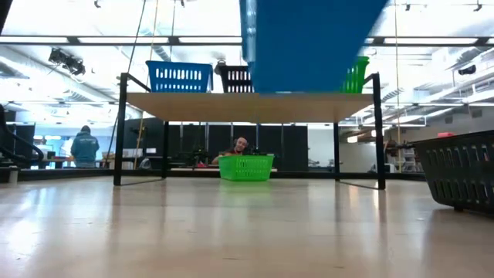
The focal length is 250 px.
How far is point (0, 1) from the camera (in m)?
0.329
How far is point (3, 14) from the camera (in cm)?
33.8
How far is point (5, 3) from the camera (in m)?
0.334
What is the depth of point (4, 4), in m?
0.333
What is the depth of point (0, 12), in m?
0.336
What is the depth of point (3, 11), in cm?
33.7
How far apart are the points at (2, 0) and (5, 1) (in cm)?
0.3
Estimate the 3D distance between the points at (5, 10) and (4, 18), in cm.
1.1
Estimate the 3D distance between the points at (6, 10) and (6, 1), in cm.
1.1
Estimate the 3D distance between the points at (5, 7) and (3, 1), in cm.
0.7
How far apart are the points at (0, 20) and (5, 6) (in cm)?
2.1
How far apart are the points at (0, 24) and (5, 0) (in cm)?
3.4
